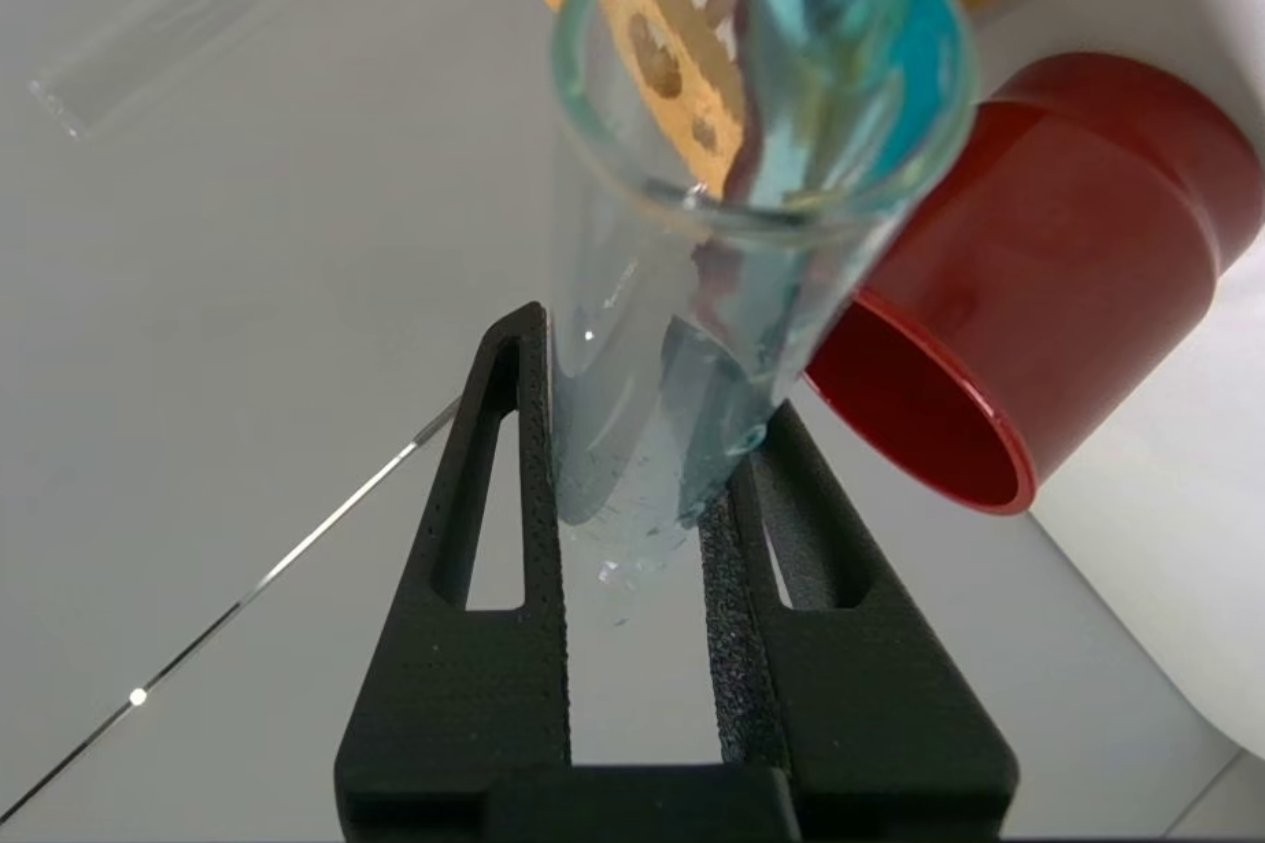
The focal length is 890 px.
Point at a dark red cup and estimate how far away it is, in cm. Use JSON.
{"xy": [1036, 291], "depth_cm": 18.6}
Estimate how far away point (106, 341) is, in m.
0.382
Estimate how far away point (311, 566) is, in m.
0.399
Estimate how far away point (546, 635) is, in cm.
8.0
